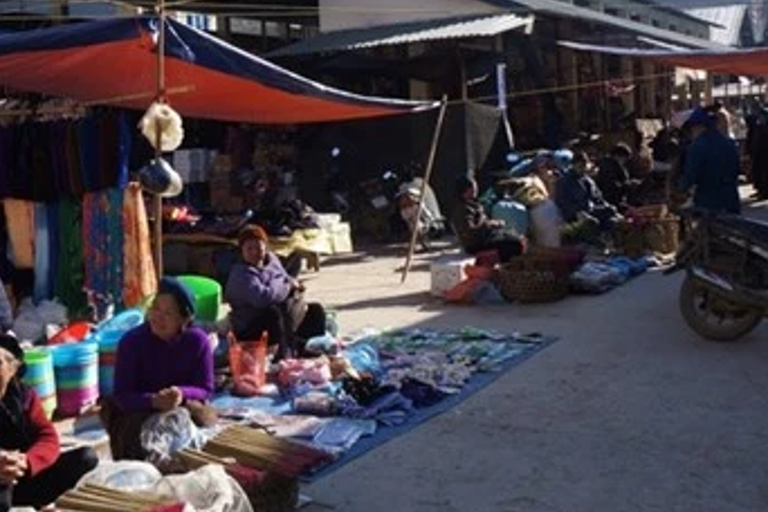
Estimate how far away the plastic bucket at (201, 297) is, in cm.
679.3
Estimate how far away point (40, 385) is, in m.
5.379
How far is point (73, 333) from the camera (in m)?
6.195
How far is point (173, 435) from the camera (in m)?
4.137
